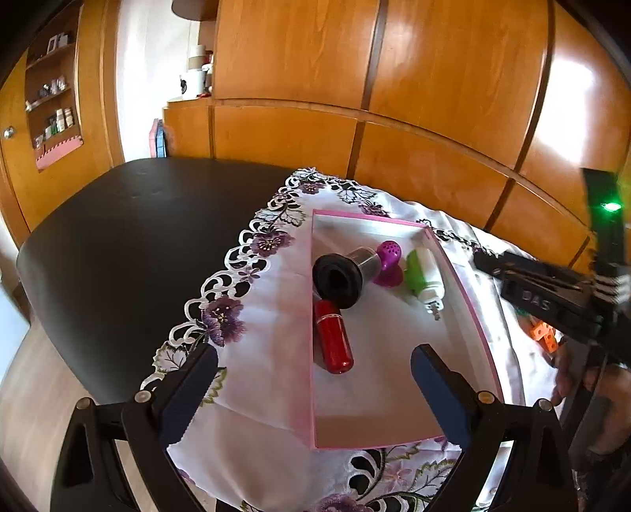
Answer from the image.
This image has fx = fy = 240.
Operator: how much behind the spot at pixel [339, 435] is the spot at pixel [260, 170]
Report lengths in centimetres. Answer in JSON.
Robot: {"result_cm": 34.3}
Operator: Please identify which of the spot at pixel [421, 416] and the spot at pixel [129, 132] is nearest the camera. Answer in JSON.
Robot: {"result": "spot at pixel [421, 416]"}
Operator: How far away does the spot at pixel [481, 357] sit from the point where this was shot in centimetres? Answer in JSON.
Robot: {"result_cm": 20.8}
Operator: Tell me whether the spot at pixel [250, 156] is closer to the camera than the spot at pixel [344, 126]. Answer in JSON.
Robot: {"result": false}
